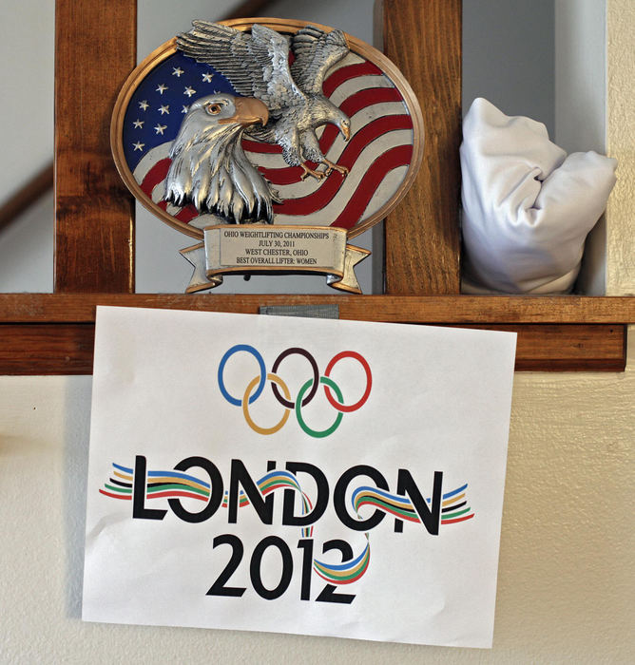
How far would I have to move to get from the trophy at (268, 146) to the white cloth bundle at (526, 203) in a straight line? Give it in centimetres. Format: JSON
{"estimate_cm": 17.6}
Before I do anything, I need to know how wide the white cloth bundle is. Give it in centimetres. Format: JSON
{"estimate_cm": 9.9}
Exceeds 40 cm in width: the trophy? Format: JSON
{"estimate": false}
